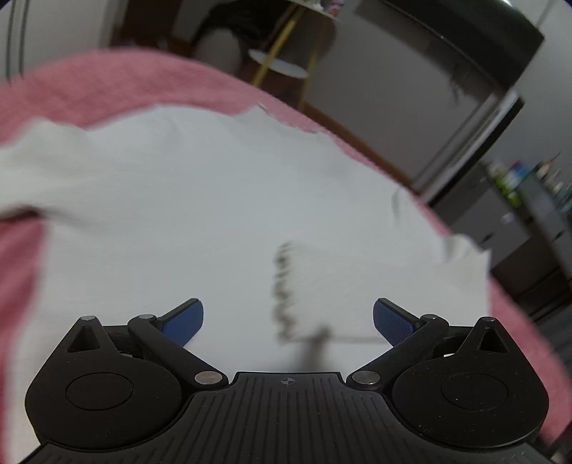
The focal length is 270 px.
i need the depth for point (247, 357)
169 mm, roughly.
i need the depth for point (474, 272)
345 mm, roughly.
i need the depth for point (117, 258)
167 mm, roughly.
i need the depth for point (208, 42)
1278 mm, roughly.
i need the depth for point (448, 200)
1478 mm, roughly.
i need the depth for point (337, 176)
334 mm, roughly.
